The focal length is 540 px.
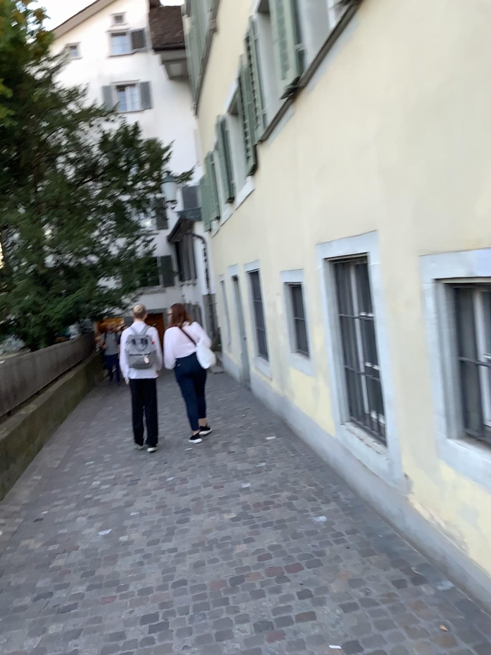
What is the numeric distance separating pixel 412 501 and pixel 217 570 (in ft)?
3.94

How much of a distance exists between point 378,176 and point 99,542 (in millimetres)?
3092

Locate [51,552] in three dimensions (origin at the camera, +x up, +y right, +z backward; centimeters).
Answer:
(-163, -136, -383)

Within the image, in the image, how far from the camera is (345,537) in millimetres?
3393

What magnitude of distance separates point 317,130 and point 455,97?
200cm

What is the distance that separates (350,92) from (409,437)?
211cm

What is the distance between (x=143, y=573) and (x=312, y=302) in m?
2.60

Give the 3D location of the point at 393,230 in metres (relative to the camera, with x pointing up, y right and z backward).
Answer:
(0.49, 0.81, -2.94)

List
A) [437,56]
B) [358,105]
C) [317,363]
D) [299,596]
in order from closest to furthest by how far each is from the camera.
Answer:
[437,56] → [299,596] → [358,105] → [317,363]

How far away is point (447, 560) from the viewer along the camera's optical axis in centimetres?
275

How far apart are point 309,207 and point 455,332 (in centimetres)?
220

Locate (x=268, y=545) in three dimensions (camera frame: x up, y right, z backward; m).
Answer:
(-1.42, 0.15, -3.44)

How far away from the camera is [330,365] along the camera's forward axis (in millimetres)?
4516

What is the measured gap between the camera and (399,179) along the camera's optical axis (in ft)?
9.23

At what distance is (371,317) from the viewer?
3.71 m

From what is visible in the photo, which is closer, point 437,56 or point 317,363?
point 437,56

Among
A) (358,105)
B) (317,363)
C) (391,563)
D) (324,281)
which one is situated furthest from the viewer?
(317,363)

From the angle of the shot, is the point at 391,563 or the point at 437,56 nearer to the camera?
the point at 437,56

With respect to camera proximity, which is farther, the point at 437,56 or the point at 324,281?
the point at 324,281

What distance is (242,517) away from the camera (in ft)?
13.0

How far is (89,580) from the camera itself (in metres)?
3.31

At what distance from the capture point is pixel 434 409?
272cm

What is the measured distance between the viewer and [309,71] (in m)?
4.22
